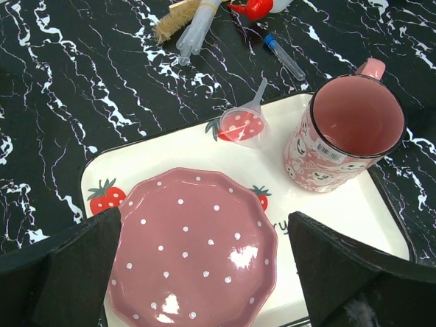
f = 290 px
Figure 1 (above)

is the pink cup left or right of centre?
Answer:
right
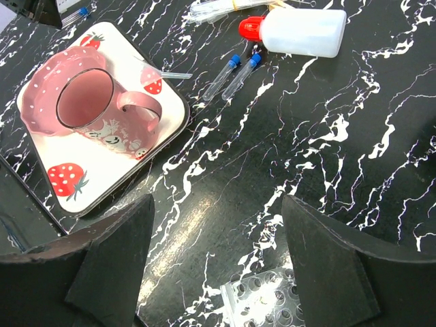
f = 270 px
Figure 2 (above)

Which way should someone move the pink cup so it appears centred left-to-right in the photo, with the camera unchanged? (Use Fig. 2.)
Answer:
right
